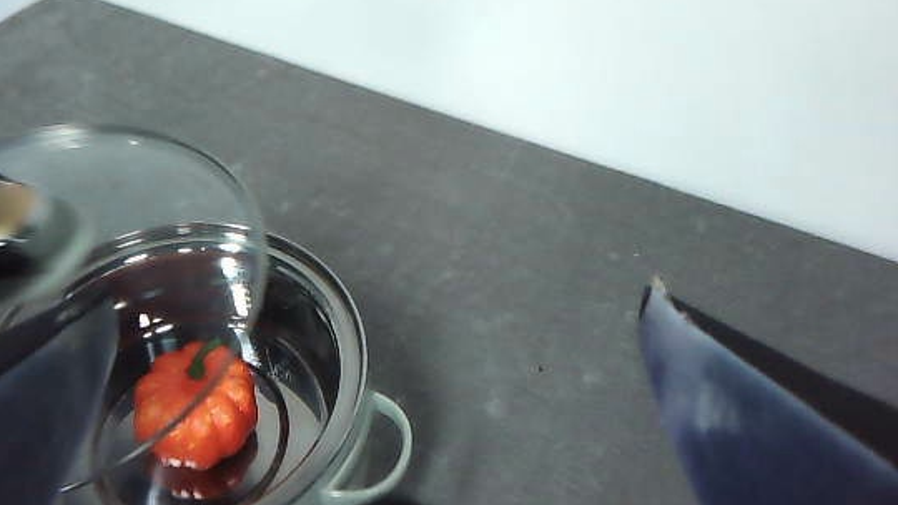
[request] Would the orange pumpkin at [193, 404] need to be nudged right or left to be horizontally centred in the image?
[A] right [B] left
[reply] [A]
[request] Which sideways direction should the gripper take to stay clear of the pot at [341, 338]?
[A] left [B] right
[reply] [B]
